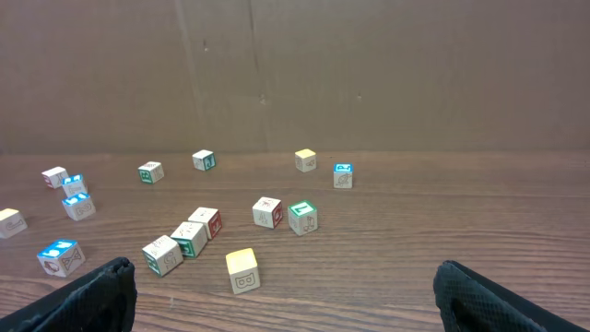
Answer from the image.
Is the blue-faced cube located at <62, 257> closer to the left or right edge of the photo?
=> left
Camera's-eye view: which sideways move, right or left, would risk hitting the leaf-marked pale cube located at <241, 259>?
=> left
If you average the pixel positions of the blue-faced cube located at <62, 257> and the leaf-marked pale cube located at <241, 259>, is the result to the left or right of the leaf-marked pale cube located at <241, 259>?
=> left
